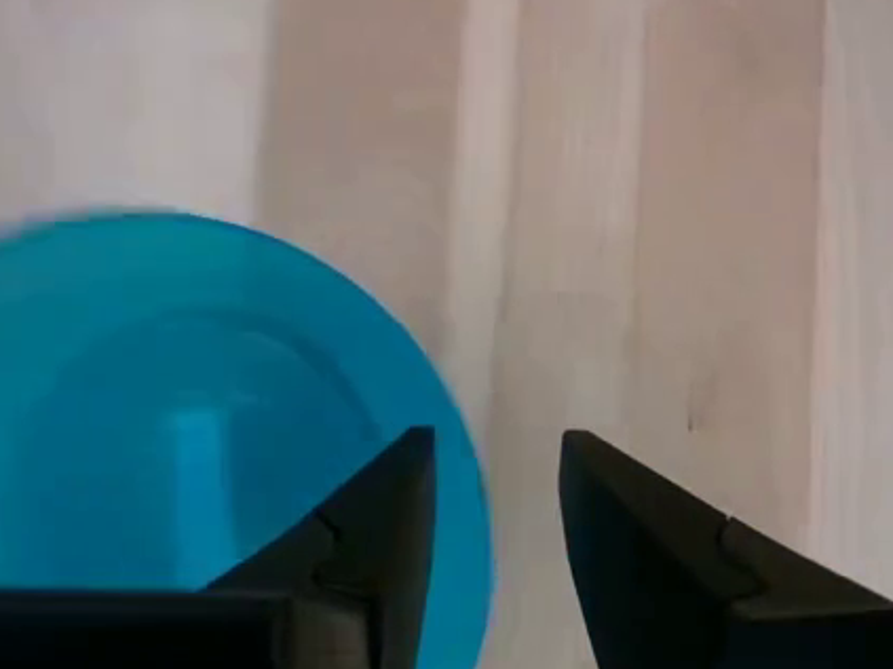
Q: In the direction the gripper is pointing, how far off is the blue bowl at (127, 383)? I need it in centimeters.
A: 4.0 centimeters
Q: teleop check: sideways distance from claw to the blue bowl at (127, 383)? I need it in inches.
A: 3.0 inches to the left
